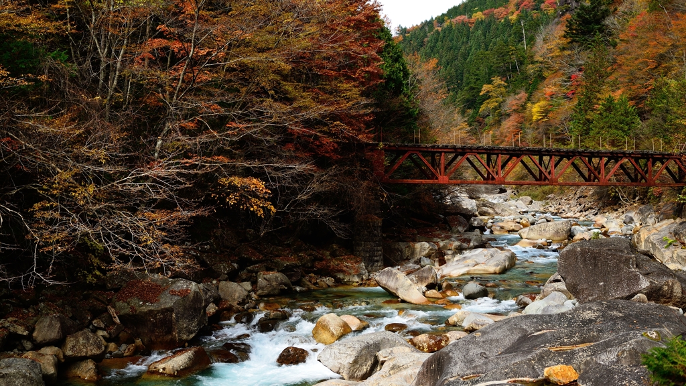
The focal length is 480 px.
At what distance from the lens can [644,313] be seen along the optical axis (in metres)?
6.23

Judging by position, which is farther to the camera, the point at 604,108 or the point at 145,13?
the point at 604,108

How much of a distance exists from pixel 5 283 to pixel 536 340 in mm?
10476

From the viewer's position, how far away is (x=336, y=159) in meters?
18.6

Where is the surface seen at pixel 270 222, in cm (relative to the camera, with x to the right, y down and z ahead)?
(-271, 109, 1791)

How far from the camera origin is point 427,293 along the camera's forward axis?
46.6 feet

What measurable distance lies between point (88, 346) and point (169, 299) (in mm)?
1766

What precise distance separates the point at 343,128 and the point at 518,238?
13487 mm

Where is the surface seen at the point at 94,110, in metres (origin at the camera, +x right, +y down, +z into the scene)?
(-6.16, -2.03, 11.88)

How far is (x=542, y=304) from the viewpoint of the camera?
11328 mm

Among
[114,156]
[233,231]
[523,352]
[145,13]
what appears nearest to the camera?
[523,352]

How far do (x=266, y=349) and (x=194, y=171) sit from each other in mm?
4504

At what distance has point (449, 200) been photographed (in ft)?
112

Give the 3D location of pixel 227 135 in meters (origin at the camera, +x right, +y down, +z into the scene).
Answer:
(-3.52, -1.74, 14.61)

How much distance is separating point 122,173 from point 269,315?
5105mm

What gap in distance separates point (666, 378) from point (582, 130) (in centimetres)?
3734

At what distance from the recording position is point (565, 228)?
24484 millimetres

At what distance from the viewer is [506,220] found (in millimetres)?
31438

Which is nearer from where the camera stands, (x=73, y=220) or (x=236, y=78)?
(x=73, y=220)

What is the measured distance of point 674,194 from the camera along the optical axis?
2678cm

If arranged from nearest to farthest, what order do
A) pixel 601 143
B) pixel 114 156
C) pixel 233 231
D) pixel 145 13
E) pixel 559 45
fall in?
1. pixel 114 156
2. pixel 145 13
3. pixel 233 231
4. pixel 601 143
5. pixel 559 45

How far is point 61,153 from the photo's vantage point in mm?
9492
